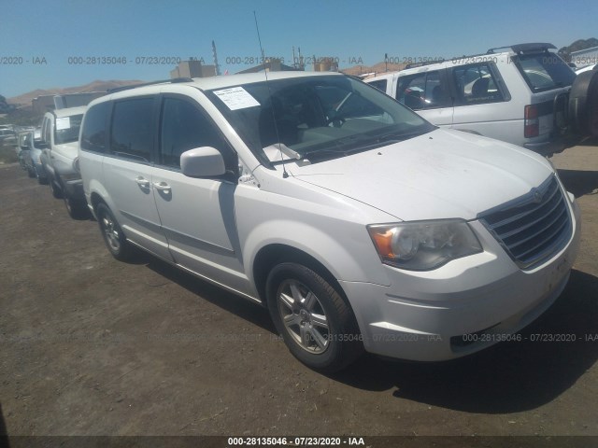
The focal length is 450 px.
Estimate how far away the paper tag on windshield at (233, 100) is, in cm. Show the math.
Edges: (212, 91), (260, 105)
Actual size: about 37.0 cm
Size in the image = sqrt((260 - 212)^2 + (105 - 91)^2) = 50 px
Depth = focal length * actual size / size in the image = 450 * 37.0 / 50 = 333.0 cm
